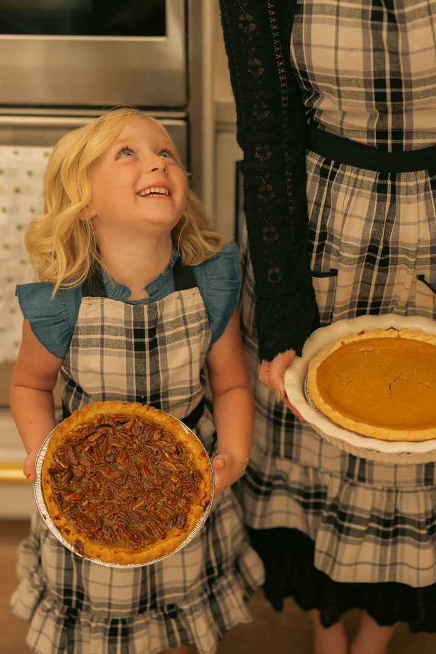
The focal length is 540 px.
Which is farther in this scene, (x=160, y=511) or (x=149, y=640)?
(x=149, y=640)

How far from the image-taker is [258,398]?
1.20m

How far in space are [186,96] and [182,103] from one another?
2 cm

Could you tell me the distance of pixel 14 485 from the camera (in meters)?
1.65

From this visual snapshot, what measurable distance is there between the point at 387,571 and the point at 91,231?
3.04 feet

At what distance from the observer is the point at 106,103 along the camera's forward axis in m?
1.24

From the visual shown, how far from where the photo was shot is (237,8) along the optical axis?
0.88 metres

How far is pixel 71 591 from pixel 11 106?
108cm

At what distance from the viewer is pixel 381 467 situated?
1083 mm

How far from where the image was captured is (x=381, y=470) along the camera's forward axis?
42.7 inches

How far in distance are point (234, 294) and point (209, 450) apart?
0.36 meters

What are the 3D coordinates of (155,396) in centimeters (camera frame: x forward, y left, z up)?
(106, 12, -14)

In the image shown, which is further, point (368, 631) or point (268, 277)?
point (368, 631)

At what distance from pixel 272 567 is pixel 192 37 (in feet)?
4.05

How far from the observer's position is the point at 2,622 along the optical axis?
1425 millimetres

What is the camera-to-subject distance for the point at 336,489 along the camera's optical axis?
1138 millimetres

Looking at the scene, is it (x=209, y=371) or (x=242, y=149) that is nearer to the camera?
(x=242, y=149)

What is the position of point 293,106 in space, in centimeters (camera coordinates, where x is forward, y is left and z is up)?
(94, -13, 39)

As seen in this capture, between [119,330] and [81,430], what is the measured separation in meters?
0.19

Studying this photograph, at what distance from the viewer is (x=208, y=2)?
3.82 ft

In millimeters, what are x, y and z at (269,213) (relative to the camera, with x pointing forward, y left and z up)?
(946, -91, 199)
